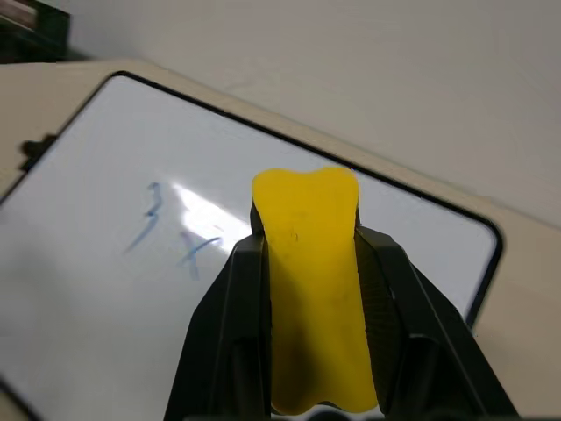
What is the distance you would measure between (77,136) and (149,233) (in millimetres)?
95

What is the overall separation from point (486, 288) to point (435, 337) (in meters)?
0.123

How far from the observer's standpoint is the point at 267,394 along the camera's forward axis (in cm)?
6.9

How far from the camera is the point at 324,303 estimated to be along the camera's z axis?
0.088m

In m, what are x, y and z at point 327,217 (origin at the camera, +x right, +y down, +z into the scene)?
(0.015, 0.002, 0.099)

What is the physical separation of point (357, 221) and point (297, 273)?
0.024m

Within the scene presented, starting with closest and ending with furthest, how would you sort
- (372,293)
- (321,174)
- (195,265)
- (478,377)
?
(478,377)
(372,293)
(321,174)
(195,265)

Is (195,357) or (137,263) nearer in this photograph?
(195,357)

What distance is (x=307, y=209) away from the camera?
0.100 metres

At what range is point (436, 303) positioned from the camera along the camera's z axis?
6.7 centimetres

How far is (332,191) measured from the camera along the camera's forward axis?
104 millimetres

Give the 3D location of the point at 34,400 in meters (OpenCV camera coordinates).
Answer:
(-0.125, 0.098, 0.176)

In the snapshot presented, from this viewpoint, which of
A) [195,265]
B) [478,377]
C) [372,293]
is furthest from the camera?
[195,265]

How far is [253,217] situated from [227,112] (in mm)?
139

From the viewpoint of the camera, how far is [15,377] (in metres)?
0.182

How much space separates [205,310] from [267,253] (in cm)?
2.7

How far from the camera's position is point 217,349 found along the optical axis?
0.060 metres

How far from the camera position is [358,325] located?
8.6 cm

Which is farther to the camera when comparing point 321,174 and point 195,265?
point 195,265

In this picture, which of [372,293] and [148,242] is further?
[148,242]

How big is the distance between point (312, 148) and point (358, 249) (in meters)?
0.130

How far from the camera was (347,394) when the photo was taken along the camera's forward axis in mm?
83

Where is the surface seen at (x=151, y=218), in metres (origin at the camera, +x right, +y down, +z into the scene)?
(-0.074, 0.005, 0.205)
